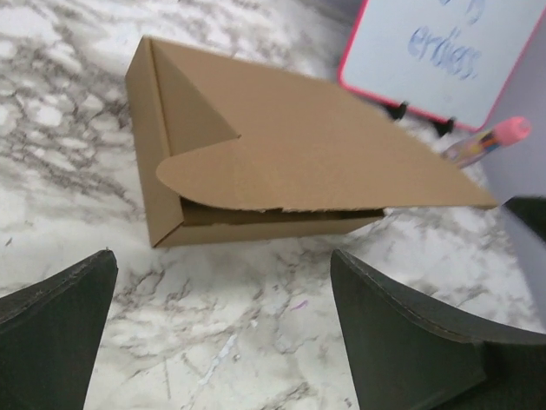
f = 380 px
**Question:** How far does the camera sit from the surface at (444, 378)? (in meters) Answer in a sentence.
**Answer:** The z-distance from the camera to the surface at (444, 378) is 0.071 meters.

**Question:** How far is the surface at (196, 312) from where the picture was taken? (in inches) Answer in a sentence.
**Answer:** The distance from the camera to the surface at (196, 312) is 12.7 inches.

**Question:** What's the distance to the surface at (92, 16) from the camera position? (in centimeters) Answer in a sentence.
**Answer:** In this image, the depth of the surface at (92, 16) is roughly 37.7 centimeters.

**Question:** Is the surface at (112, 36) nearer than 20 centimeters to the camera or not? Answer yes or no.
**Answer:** no

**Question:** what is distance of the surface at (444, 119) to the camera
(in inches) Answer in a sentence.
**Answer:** From where the picture was taken, the surface at (444, 119) is about 28.9 inches away.

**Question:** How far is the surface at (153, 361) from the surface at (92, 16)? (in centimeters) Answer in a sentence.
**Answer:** The 3D distance between the surface at (153, 361) and the surface at (92, 16) comes to 34.6 centimeters.

